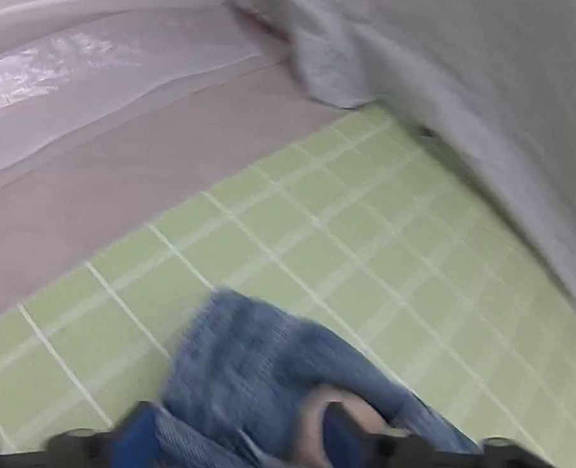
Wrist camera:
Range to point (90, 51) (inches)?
13.5 inches.
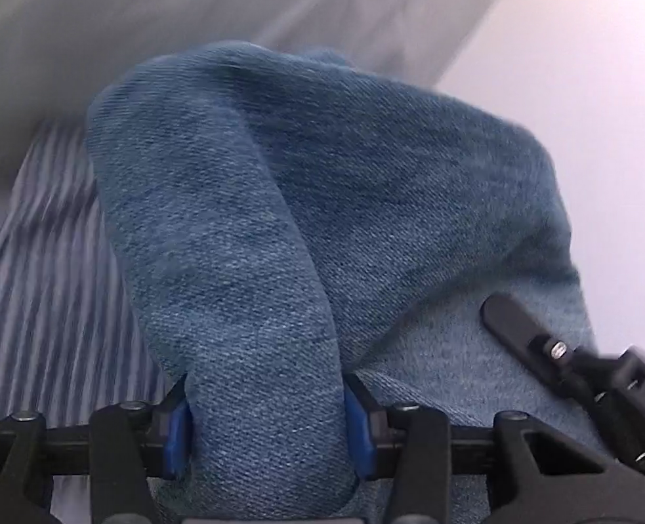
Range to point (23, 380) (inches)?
9.0 inches.
